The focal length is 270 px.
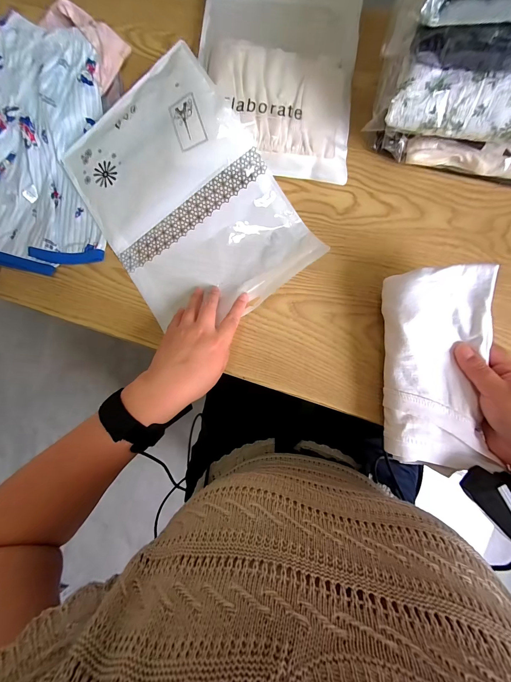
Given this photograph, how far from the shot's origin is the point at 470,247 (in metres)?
0.340

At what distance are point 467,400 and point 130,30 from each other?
756 millimetres

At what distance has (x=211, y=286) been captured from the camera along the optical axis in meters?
0.368

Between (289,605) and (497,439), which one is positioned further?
(497,439)

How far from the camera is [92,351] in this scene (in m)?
1.235

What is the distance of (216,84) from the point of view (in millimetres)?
348

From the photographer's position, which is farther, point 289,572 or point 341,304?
point 341,304

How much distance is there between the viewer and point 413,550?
0.610 feet

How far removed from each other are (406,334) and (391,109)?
231mm

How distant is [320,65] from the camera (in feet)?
1.188

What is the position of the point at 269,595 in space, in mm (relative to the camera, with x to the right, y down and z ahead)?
(8, 146, 154)

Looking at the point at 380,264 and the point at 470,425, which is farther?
the point at 380,264

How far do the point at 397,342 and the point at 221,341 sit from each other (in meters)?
0.192

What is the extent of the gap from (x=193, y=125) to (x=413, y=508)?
48.5 cm

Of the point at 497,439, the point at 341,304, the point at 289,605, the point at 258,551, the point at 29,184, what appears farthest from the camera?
the point at 29,184

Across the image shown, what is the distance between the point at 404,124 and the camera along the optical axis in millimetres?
280

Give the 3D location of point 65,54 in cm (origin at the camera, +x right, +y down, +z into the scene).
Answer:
(-29.6, -44.5, 41.9)

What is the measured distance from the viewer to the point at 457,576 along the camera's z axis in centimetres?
17.5

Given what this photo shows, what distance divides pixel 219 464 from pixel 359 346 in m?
0.296

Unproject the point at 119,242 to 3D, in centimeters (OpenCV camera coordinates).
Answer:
(-19.6, -14.2, 38.5)

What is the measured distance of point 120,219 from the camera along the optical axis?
384 millimetres

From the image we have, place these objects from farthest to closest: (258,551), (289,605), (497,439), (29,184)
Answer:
1. (29,184)
2. (497,439)
3. (258,551)
4. (289,605)

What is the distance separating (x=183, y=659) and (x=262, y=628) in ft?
0.133
